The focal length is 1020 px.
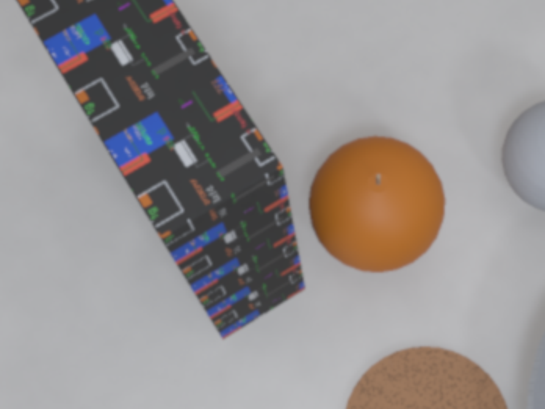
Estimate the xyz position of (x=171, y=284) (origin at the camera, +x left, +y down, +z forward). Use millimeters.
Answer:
(60, 48, 614)

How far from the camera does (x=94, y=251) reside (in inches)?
24.59

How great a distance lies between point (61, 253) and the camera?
626 millimetres

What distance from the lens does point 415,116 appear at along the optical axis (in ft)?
2.092

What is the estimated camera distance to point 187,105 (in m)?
0.427

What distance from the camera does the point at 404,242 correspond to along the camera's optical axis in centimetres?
55.2

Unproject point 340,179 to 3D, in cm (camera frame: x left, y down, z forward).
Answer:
(-3.7, -1.4, 55.6)

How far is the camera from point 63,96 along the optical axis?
2.165 ft

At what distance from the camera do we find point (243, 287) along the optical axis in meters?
0.531

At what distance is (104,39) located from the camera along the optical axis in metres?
0.440
